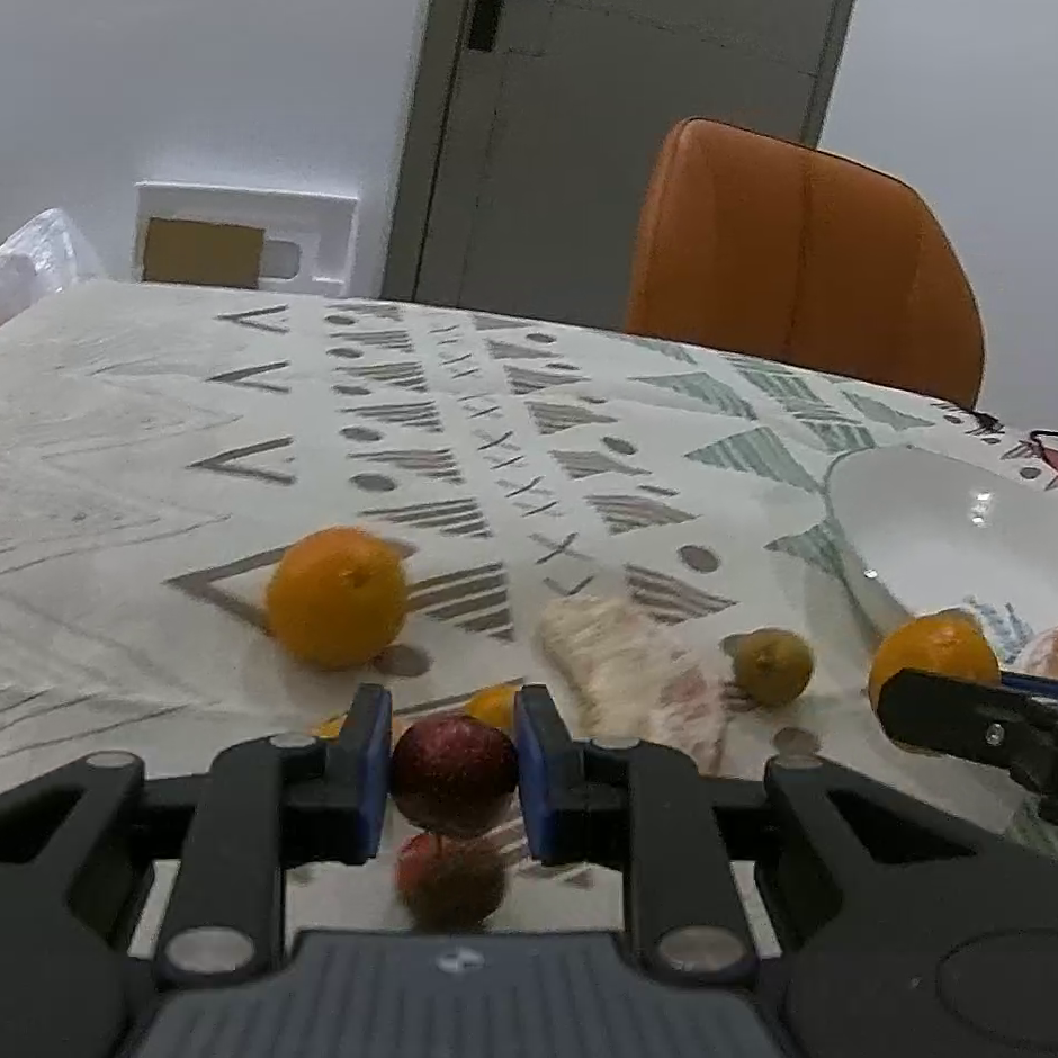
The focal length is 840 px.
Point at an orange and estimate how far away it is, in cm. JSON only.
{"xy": [337, 600], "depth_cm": 23.7}
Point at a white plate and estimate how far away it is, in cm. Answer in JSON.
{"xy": [937, 534], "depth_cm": 37.5}
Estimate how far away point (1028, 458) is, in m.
0.510
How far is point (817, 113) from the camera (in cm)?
162.8
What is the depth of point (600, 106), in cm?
159.5
